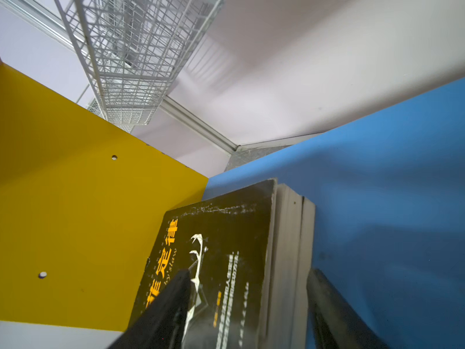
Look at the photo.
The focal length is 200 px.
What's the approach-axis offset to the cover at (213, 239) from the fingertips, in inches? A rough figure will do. Roughly 2 in ahead of the tips.
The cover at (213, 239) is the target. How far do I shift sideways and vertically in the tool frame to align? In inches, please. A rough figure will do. You'd move 1 in left and 1 in down.
